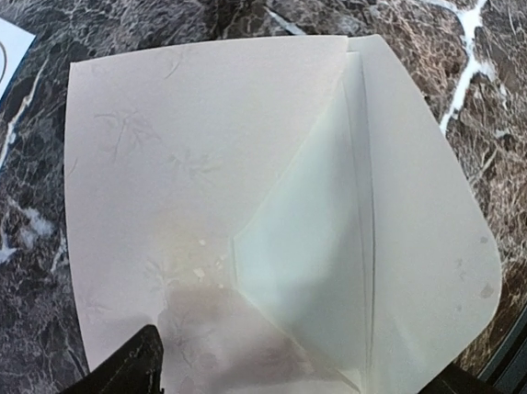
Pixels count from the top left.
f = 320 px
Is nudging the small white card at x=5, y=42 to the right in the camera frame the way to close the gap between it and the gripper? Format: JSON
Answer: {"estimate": "yes"}
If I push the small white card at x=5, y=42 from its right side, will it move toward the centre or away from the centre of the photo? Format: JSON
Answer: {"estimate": "away from the centre"}
